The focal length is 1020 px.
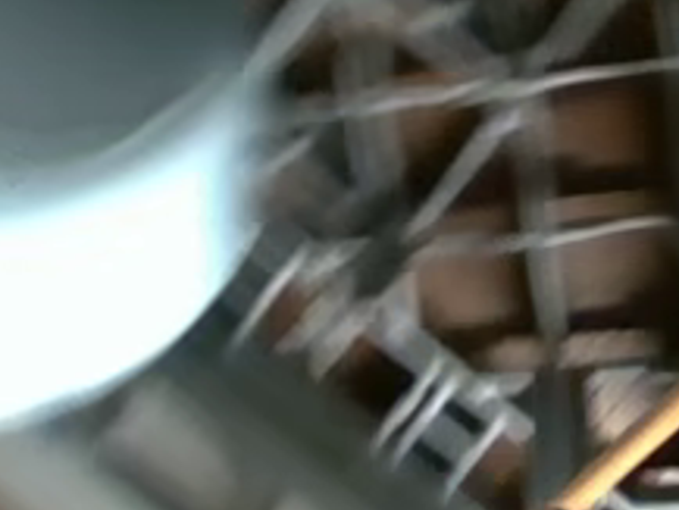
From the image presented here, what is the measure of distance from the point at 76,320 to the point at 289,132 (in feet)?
0.30

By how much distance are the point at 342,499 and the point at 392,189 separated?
79 mm

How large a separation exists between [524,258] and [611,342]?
0.03 meters

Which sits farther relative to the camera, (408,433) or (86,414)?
(408,433)

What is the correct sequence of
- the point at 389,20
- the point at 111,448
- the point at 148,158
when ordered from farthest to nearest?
the point at 389,20
the point at 111,448
the point at 148,158

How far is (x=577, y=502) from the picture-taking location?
181 mm

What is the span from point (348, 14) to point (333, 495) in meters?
0.12

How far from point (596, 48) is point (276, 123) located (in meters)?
0.08

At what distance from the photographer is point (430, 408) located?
26.9 cm

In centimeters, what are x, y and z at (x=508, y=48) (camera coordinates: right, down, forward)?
(4.3, -5.2, 25.0)

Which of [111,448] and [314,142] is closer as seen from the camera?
[111,448]

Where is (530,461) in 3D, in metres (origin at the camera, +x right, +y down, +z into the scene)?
(0.052, 0.055, 0.269)

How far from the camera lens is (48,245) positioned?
0.18 meters

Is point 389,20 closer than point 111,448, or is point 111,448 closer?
point 111,448

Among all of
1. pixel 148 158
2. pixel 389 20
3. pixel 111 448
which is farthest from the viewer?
pixel 389 20

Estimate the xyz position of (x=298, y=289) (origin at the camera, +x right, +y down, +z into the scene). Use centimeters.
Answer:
(-1.0, 0.9, 27.5)

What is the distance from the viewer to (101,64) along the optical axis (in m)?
0.18

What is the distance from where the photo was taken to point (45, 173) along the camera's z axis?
17.4cm

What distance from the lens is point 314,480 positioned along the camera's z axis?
241 millimetres

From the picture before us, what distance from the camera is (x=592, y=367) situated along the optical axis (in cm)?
26.5

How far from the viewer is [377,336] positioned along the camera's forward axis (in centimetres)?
27.4

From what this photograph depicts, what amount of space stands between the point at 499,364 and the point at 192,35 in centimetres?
12.7

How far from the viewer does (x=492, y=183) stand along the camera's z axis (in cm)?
26.1
